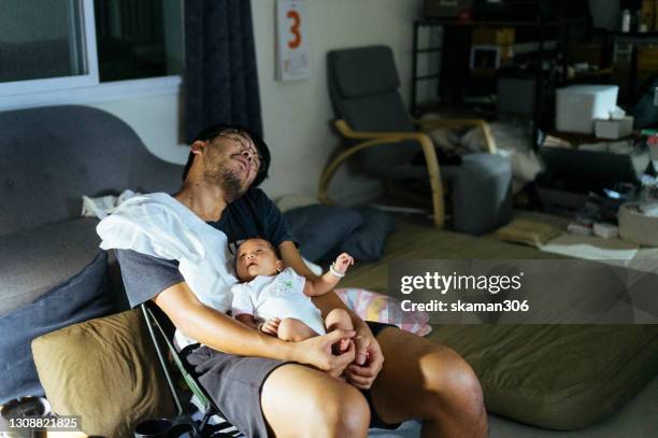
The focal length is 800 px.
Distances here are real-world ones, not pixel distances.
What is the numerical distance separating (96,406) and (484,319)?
1.39m

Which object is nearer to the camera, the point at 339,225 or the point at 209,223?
the point at 209,223

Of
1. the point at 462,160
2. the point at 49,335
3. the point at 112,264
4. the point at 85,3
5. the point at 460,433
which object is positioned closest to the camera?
the point at 460,433

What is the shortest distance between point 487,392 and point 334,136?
271cm

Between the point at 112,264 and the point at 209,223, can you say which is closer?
the point at 209,223

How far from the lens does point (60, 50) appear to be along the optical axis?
136 inches

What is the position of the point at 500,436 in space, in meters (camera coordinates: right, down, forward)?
(0.53, 0.67, 2.45)

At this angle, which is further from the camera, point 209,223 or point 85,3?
point 85,3

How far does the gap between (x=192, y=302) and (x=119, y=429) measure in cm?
52

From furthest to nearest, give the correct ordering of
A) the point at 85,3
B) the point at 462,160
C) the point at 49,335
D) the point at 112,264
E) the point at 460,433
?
1. the point at 462,160
2. the point at 85,3
3. the point at 112,264
4. the point at 49,335
5. the point at 460,433

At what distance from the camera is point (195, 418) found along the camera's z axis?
2436 millimetres

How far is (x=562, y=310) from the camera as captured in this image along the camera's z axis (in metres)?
3.00

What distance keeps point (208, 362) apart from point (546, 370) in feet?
4.00

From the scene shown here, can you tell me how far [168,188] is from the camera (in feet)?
10.9

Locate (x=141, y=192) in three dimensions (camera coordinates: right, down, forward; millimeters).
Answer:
(-776, -111, 3289)

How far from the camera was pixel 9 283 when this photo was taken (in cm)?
249

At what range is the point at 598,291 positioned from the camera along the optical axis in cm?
315

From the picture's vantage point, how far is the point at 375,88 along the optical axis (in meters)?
4.96

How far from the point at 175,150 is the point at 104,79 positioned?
51cm

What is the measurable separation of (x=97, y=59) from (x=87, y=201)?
778 millimetres

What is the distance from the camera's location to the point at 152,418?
2.21 m

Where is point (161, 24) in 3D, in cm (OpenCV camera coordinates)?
(-83, -96, 394)

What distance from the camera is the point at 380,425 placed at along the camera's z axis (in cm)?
192
